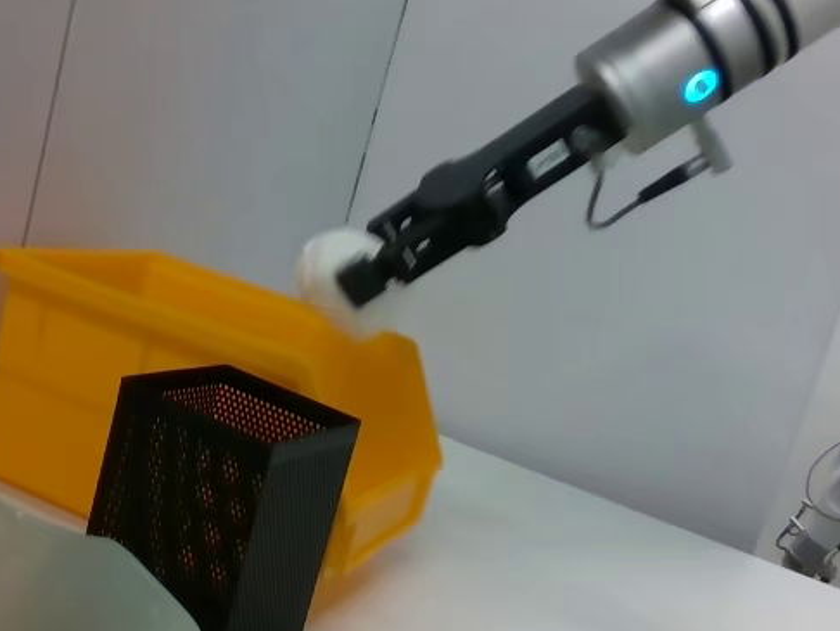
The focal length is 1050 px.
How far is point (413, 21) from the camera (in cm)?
90.1
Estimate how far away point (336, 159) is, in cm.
88.3
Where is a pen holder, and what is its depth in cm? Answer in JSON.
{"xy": [225, 465], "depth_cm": 38.5}
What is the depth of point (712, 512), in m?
0.857
